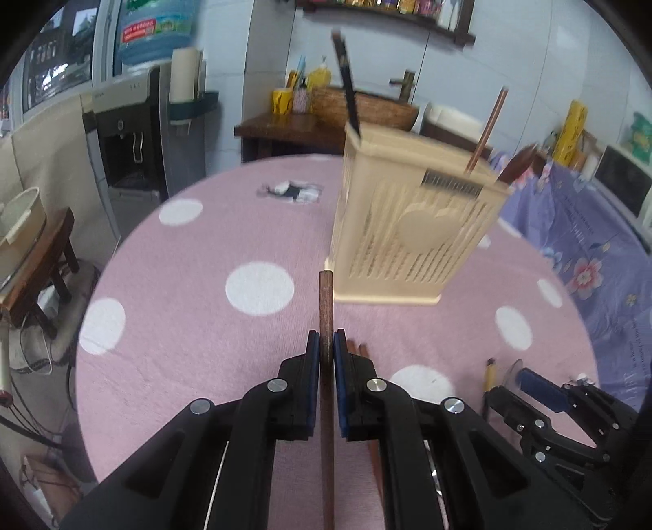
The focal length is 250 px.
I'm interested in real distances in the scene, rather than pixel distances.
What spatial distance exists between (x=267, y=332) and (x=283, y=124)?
2.529 feet

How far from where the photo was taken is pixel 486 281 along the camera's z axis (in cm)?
31.5

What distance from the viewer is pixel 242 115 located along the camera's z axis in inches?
27.92

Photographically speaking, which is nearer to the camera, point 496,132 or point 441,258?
point 441,258

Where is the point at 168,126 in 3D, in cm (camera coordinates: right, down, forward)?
(-47.8, -44.3, 54.7)

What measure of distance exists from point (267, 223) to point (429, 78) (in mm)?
1068

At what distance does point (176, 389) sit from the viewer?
162 millimetres

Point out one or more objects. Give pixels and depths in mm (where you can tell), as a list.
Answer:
- brown chopstick [326, 309]
- cream holder [412, 228]: 187 mm

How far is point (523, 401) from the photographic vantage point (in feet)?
0.353

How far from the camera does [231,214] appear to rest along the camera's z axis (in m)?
0.330

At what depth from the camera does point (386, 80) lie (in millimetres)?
842

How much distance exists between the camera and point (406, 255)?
0.700ft

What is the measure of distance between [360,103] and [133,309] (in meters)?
0.738

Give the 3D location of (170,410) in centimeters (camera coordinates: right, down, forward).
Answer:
(-12.4, 10.9, 14.8)

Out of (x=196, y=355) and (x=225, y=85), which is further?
(x=225, y=85)

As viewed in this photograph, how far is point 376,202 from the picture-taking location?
0.170 m

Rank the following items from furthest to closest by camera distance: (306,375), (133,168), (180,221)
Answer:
1. (133,168)
2. (180,221)
3. (306,375)

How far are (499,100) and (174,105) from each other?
29.77 inches
